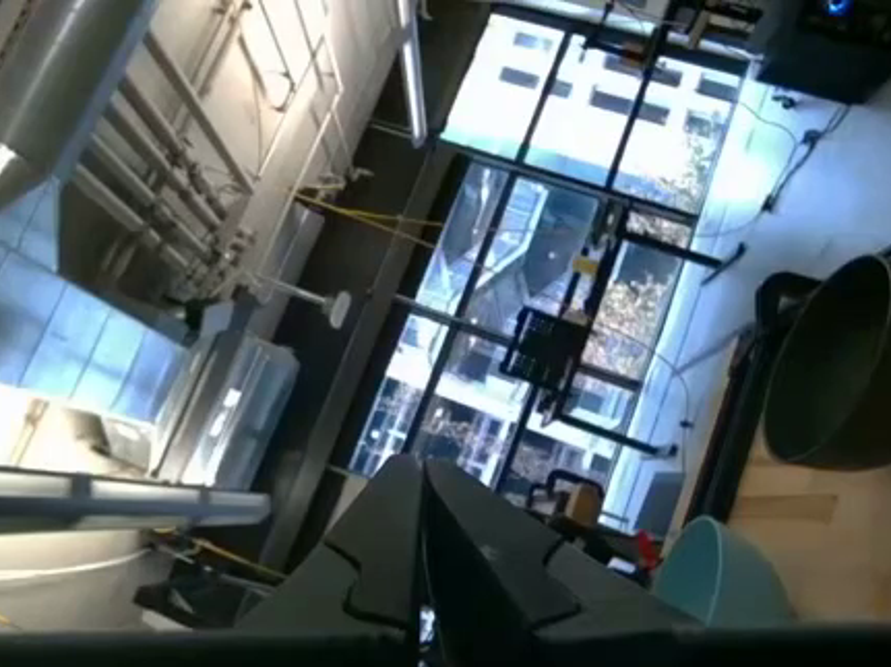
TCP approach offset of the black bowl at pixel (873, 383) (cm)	25.9
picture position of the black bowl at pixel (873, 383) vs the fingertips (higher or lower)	higher
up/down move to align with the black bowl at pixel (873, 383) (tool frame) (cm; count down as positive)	8.6
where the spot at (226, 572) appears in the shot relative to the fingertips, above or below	below
